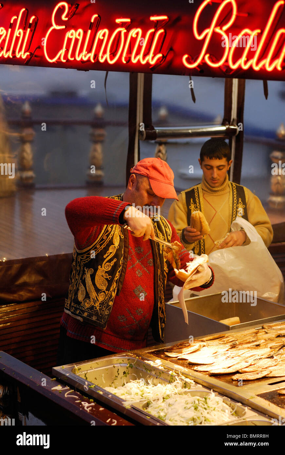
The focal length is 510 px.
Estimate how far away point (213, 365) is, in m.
2.139
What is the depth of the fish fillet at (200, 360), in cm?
219.3
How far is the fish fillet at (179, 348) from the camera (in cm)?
237.9
